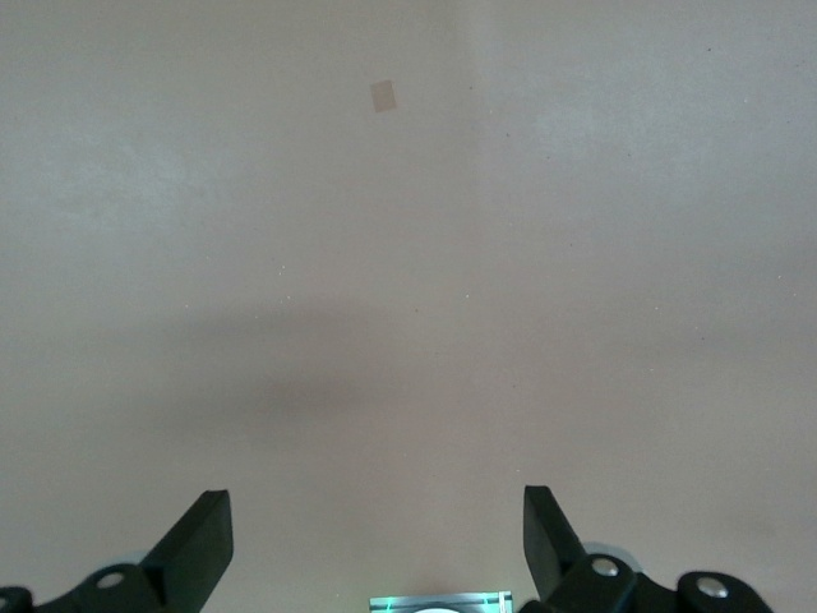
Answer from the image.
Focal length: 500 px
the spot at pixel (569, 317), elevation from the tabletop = 0 mm
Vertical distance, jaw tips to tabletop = 425 mm
